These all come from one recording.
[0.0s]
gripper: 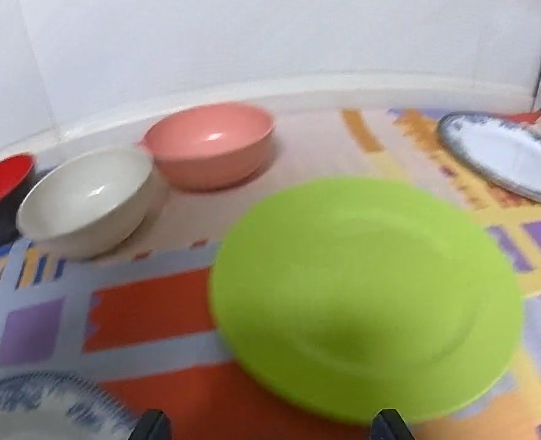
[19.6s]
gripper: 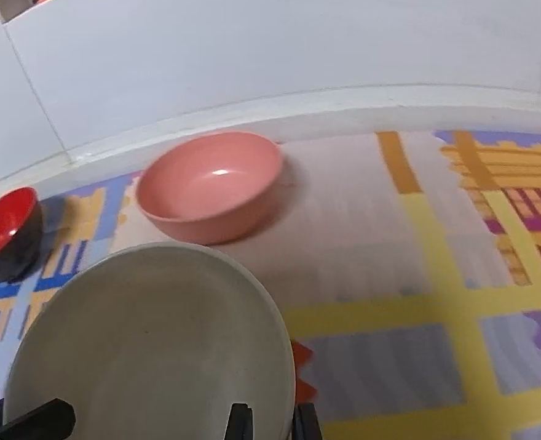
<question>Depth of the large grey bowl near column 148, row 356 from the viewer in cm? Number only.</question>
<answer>17.1</answer>
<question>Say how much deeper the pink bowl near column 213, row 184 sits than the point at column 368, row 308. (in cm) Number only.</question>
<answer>10.8</answer>
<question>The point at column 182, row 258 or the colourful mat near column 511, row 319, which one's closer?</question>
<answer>point at column 182, row 258</answer>
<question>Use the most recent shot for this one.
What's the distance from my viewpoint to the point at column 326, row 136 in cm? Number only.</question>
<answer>40.8</answer>
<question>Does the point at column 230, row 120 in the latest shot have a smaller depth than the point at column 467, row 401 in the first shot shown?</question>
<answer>No.</answer>
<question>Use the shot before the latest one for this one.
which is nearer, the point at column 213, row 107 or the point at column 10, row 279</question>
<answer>point at column 10, row 279</answer>
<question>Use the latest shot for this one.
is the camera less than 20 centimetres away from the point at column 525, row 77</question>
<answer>No.</answer>
